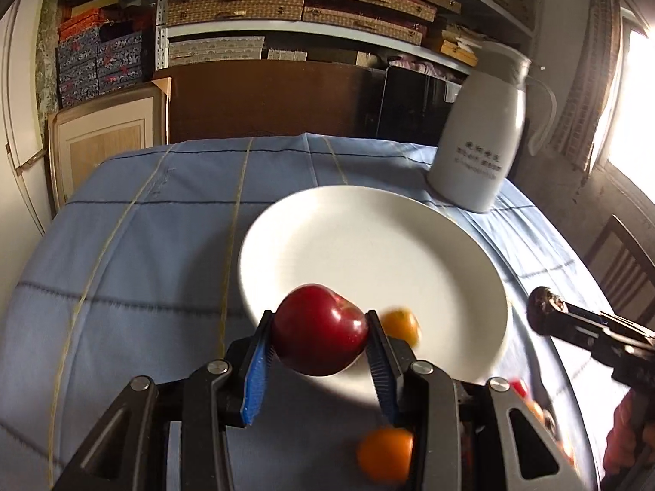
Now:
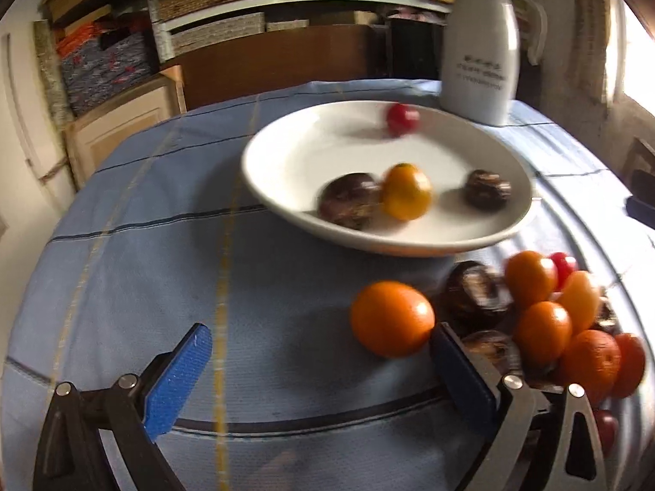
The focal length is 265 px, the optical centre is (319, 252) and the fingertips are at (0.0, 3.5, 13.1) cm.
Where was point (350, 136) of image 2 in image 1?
[343, 232]
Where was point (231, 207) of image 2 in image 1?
[221, 307]
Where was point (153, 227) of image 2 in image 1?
[139, 312]
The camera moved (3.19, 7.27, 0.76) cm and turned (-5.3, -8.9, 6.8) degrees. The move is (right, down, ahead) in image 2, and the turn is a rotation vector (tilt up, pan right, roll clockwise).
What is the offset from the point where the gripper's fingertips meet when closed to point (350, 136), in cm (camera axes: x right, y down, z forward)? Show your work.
Same point in image 1: (343, 232)
Lens distortion: too large to triangulate
Depth by eye ≈ 27.5 cm
Right of the camera ≈ 3.5 cm
Down from the camera ≈ -13.0 cm
Offset = (right, down, depth) - fingertips = (3.5, -13.0, 27.5) - (0.0, 3.5, 13.1) = (3.5, -16.5, 14.4) cm
Between the fingers? no
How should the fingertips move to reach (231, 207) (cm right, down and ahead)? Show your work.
Same point in image 1: (221, 307)
Lens distortion: too large to triangulate
Depth by eye ≈ 21.7 cm
Right of the camera ≈ -7.6 cm
Down from the camera ≈ -3.9 cm
Offset = (right, down, depth) - fingertips = (-7.6, -3.9, 21.7) - (0.0, 3.5, 13.1) = (-7.6, -7.4, 8.6) cm
Between the fingers? no
